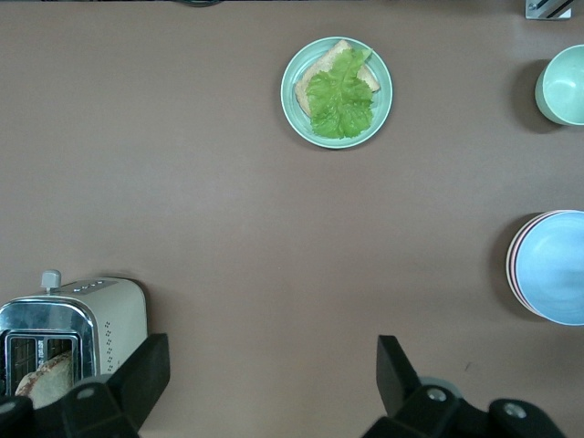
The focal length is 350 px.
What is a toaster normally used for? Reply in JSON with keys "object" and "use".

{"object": "toaster", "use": "browning slices of bread with heat"}

distance from camera to the lettuce plate located at column 337, row 90? Reply in plain English.

The camera depth at the lettuce plate located at column 337, row 90 is 24.4 in.

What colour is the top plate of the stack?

It is light blue.

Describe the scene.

A plain grey-brown surface holds a plate with bread and lettuce near the top, with a bowl and a stack of plates at the right. A toaster with bread in it sits at the lower left. Black gripper parts show along the bottom edge.

